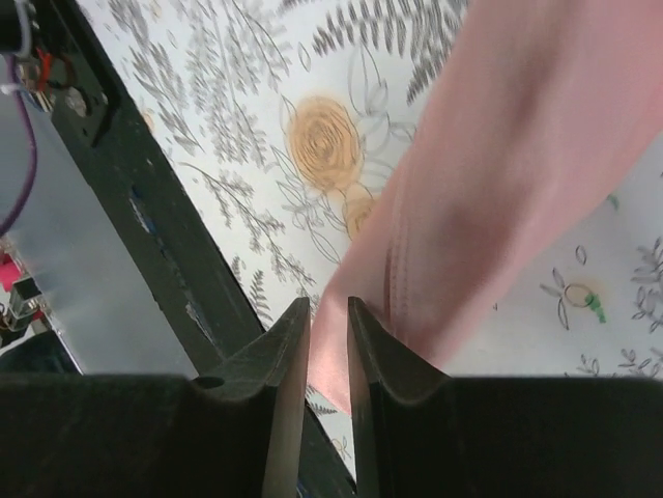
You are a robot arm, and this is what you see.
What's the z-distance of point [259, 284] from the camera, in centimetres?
24.5 centimetres
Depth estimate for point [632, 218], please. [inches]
4.6 inches
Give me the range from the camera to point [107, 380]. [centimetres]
3.4 centimetres
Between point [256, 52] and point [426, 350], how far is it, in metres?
0.144 metres
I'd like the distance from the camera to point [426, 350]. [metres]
0.144 metres
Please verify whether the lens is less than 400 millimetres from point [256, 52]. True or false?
true
